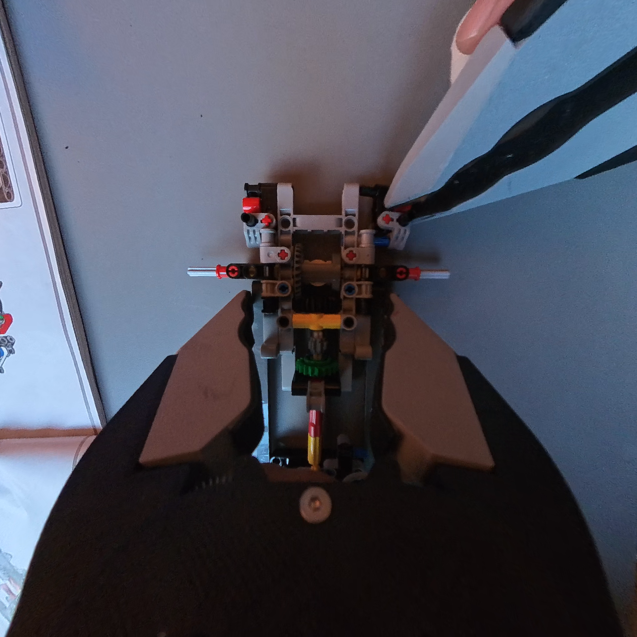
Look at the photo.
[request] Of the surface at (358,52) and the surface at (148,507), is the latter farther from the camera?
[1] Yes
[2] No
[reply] 2
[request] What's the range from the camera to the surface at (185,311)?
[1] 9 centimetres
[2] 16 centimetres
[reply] 2
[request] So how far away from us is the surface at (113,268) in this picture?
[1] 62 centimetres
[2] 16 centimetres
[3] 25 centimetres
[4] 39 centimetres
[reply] 2
